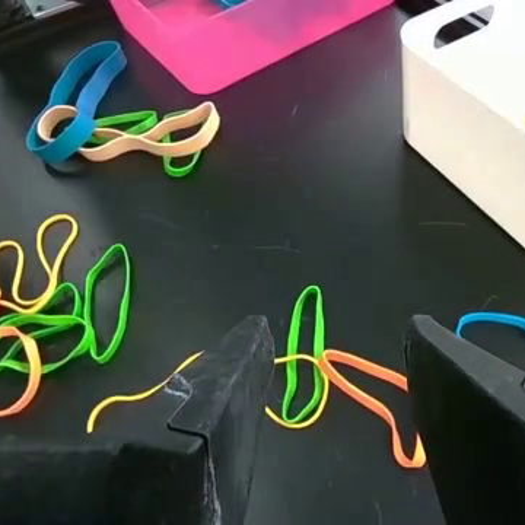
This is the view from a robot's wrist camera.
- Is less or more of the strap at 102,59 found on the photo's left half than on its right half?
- more
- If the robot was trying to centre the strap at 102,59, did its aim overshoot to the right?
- yes
